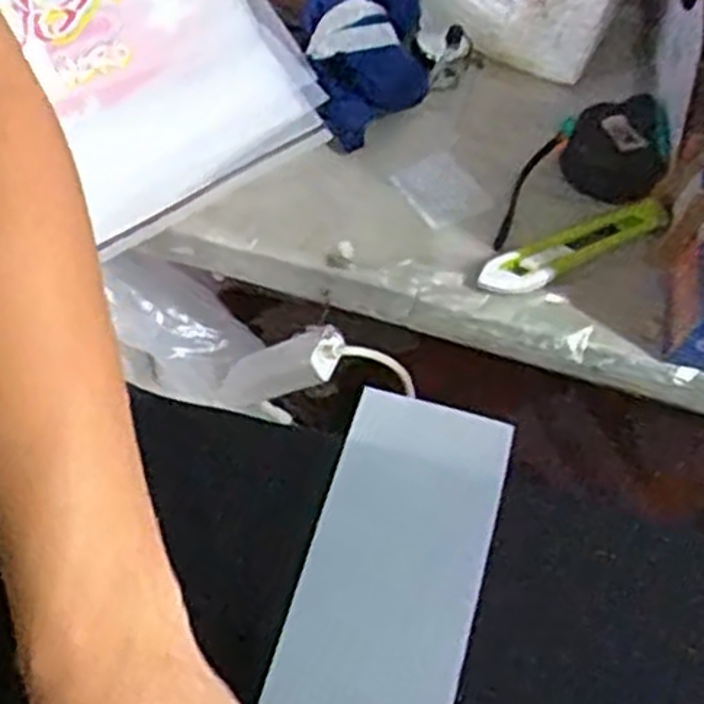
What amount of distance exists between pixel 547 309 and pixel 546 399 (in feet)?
0.236

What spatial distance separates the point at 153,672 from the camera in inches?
11.80

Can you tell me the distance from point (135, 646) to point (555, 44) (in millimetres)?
605

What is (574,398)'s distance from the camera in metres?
0.682

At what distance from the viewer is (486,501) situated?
0.437 meters

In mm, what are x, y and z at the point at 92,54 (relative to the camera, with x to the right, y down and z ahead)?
(-192, -221, 664)

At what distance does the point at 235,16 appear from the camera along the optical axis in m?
0.700

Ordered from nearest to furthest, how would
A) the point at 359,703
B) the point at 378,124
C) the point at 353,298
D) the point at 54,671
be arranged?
the point at 54,671, the point at 359,703, the point at 353,298, the point at 378,124

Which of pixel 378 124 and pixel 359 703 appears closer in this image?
pixel 359 703

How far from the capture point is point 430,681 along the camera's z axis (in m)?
0.422

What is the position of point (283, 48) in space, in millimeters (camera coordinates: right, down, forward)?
(-52, -232, 700)

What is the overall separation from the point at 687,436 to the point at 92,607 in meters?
0.486

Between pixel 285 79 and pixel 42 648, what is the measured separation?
502mm

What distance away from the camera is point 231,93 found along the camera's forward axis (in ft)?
2.237

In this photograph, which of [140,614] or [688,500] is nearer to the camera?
[140,614]

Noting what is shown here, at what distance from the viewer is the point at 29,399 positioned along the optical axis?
303 mm

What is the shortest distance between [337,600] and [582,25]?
0.504m

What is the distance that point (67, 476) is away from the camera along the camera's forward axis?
0.991ft

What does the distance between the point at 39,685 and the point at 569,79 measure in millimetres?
643

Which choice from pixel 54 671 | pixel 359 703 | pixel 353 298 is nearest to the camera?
pixel 54 671

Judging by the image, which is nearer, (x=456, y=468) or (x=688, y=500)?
(x=456, y=468)

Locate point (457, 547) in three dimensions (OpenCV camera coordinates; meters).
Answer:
(0.046, 0.087, 0.435)

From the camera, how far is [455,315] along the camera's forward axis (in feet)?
2.143
